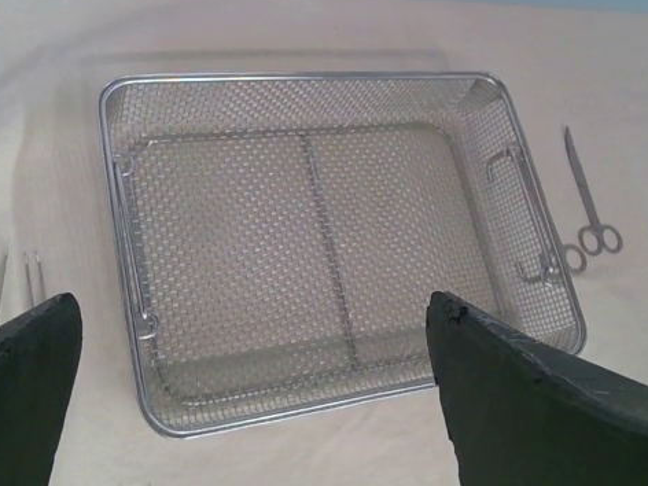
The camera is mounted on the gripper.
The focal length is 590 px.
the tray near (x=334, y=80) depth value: 0.474 metres
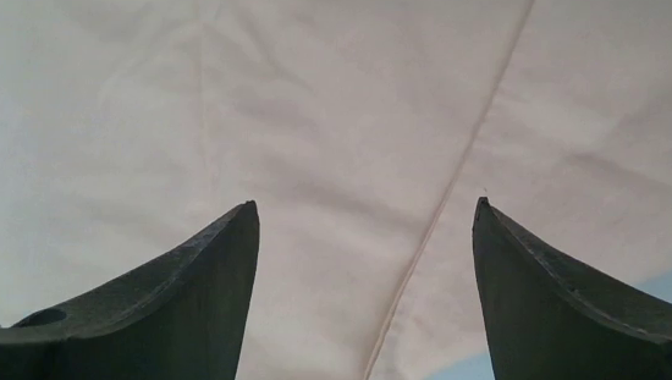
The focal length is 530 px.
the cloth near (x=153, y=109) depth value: 0.342 metres
